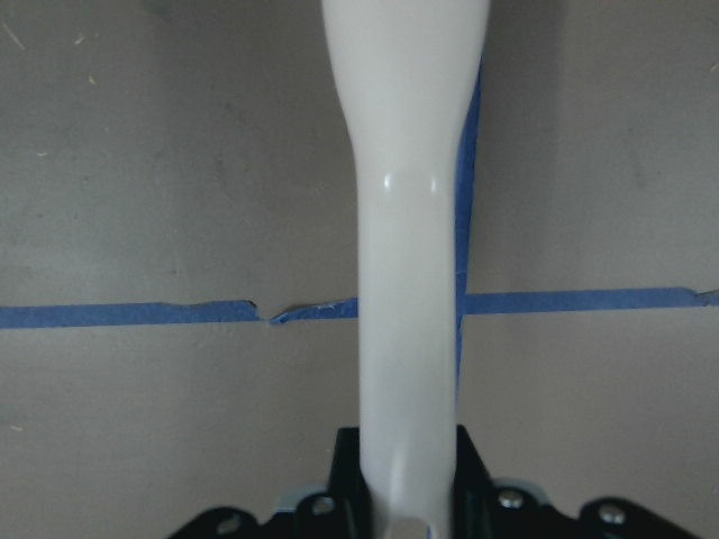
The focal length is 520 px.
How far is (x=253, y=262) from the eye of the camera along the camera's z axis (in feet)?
0.683

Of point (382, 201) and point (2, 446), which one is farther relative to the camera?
point (2, 446)

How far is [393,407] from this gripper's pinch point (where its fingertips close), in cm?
4.7

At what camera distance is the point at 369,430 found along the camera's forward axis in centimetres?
12.4

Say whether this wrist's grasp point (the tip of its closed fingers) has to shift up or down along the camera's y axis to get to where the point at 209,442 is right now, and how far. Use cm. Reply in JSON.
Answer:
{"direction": "down", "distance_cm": 2.2}

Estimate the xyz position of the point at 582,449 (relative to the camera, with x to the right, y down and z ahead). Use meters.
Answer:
(0.109, 0.088, 0.255)

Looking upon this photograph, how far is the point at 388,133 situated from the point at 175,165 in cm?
10.2

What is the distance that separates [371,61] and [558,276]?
0.135 meters

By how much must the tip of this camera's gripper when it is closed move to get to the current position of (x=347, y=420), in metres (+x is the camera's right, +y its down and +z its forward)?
(-0.018, 0.011, 0.081)

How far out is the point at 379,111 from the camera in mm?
122

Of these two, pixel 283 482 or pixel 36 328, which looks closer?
pixel 36 328

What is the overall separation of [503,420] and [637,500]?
0.311 feet

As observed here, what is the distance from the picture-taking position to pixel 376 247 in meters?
0.124

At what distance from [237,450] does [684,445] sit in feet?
0.719

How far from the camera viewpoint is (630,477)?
0.264 m

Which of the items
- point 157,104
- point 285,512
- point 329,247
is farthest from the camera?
point 329,247

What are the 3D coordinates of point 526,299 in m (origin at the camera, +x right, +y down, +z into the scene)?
(0.070, 0.012, 0.221)

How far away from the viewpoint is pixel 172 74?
0.180 metres

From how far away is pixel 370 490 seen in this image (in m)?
0.125

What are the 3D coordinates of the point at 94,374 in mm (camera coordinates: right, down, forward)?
(-115, 45, 225)

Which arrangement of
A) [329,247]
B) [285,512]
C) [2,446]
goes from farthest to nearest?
[2,446] > [329,247] > [285,512]

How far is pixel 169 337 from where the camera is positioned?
22.0 cm

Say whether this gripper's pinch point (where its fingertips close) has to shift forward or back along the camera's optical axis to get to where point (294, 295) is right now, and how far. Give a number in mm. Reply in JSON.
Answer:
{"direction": "forward", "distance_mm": 54}

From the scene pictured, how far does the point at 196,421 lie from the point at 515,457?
153 mm

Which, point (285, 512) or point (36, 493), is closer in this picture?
point (285, 512)

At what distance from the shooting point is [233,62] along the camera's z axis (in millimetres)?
179

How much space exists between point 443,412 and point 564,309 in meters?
0.123
